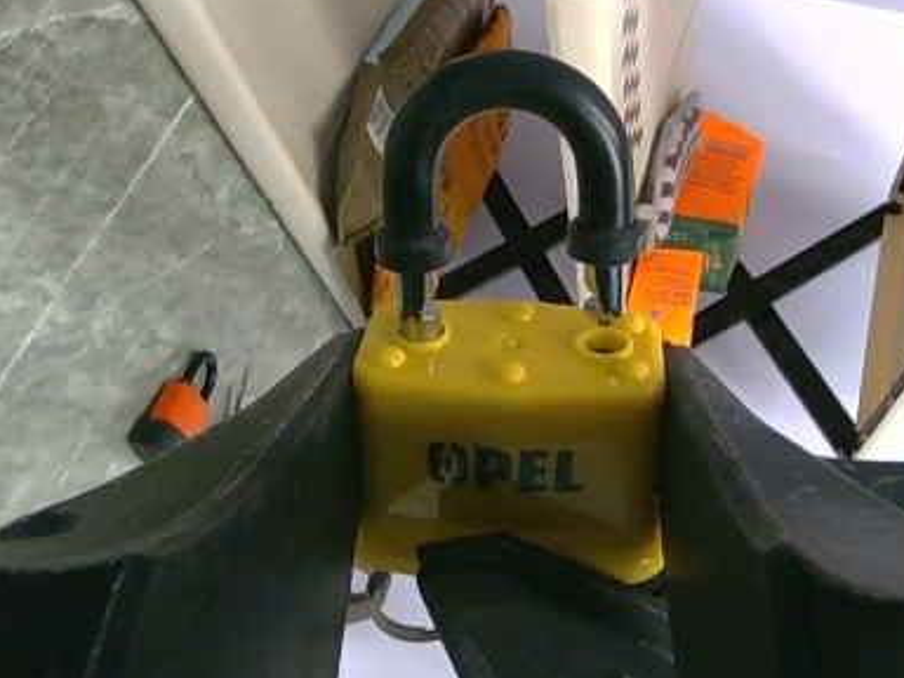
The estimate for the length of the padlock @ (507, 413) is 66 mm.
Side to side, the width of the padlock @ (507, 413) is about 39 mm.
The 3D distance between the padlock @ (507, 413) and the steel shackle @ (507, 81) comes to 43 mm.
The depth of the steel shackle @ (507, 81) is 113 mm.
